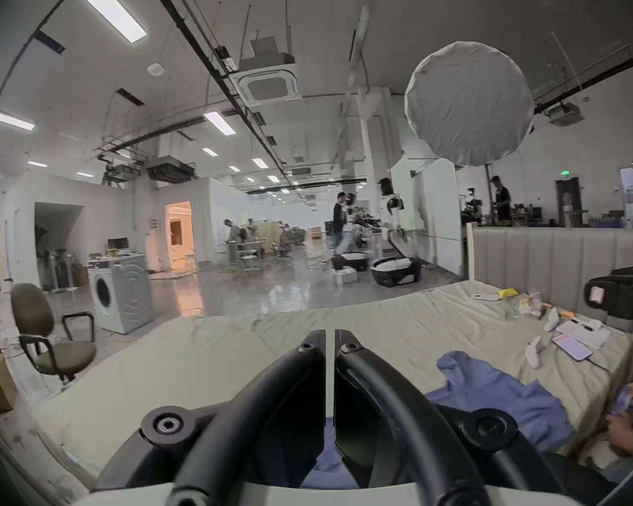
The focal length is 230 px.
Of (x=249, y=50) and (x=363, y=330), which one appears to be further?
(x=249, y=50)

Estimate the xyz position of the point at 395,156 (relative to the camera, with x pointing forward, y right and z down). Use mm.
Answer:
(5757, 2220, -2683)

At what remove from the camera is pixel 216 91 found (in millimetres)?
4339

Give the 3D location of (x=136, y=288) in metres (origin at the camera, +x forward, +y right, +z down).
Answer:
(2.116, -2.085, 0.459)

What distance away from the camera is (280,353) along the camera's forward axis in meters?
0.82

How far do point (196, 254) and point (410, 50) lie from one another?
27.620 ft

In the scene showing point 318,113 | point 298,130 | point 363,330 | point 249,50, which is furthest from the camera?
point 298,130

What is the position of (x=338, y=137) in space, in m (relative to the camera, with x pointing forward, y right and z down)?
(7.421, 0.744, -4.110)

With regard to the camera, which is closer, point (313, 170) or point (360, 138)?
point (360, 138)

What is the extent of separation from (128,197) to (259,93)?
5835mm

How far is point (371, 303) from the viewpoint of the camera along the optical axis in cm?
126.9

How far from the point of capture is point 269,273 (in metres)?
5.32

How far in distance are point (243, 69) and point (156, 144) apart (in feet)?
18.55

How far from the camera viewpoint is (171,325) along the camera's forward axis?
1131mm

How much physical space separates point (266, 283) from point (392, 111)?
18.933 ft

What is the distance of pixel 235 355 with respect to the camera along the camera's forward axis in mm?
814

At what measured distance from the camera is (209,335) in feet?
3.31

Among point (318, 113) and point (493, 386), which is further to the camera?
point (318, 113)

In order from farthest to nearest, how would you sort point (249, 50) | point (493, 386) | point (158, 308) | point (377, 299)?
point (249, 50) → point (158, 308) → point (377, 299) → point (493, 386)

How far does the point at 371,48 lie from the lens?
3.78 metres

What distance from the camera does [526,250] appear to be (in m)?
0.79

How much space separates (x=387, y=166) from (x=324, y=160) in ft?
9.09

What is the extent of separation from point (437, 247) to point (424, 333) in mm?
3169
